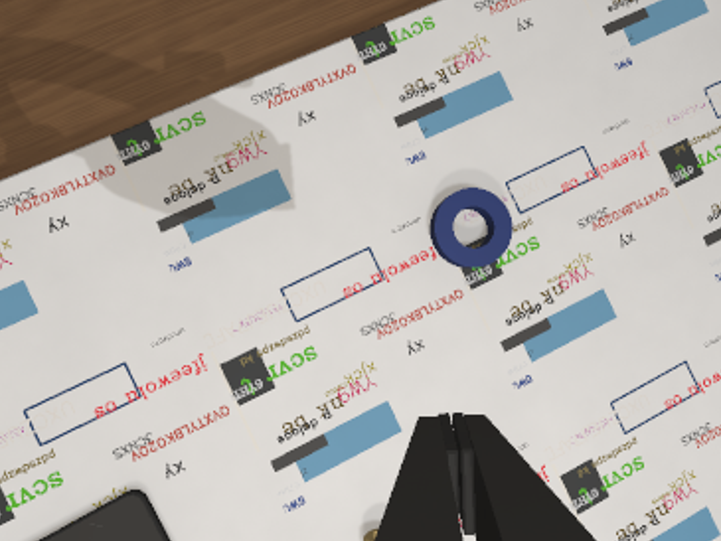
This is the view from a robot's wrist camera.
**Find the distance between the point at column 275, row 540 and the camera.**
42.7 centimetres

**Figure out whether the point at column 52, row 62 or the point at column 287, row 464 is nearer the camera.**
the point at column 287, row 464

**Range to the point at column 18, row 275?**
41.7 centimetres

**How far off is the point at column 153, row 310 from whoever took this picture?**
42.3 centimetres

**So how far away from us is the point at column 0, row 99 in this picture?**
115.7 centimetres

